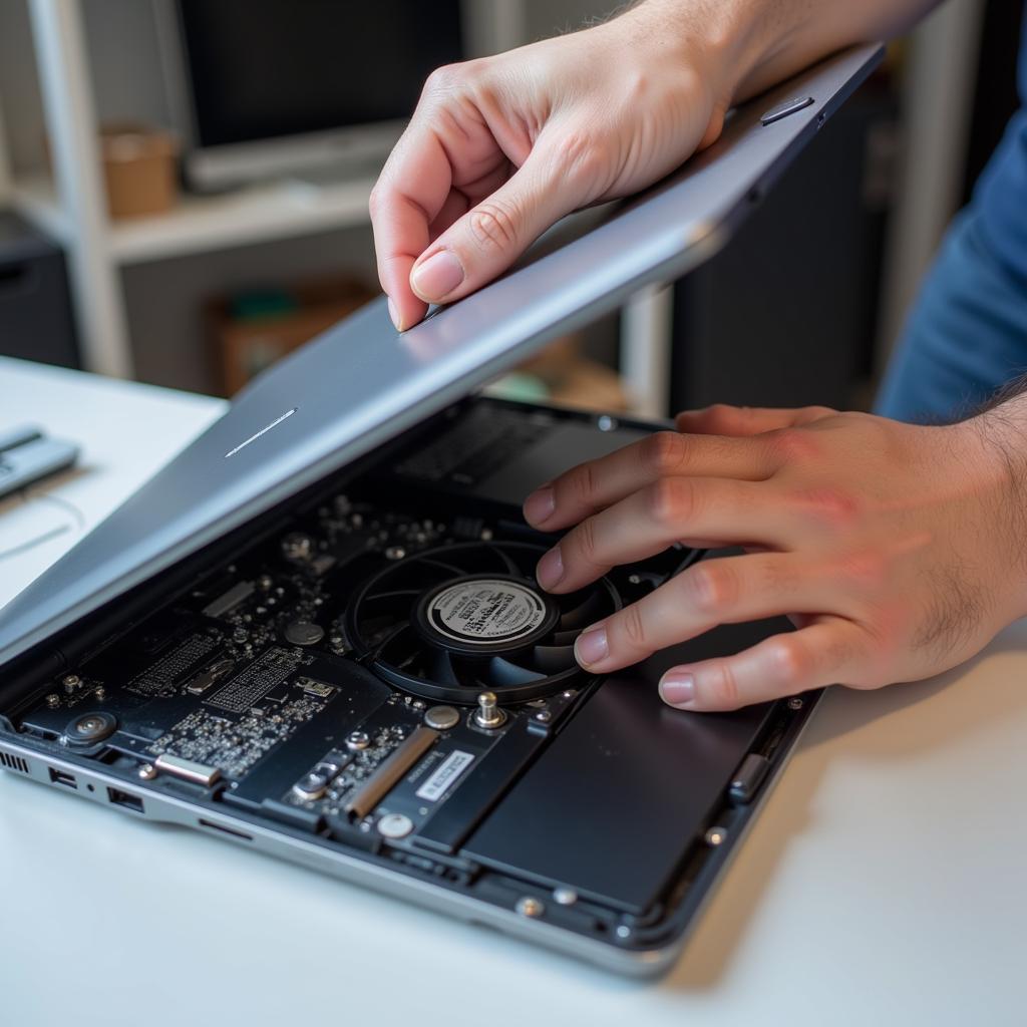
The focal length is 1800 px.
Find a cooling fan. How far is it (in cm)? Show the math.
Location: (473, 623)
Opposite edges: (348, 621), (617, 608)
Apparent size = √((617 - 348)² + (621 - 608)²) = 269 px
True size ≈ 8.3 cm
Depth = focal length · true size / apparent size = 1800 · 8.3 / 269 = 55.5 cm
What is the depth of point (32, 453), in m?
0.72
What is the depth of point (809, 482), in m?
0.55
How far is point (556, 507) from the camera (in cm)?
57.6
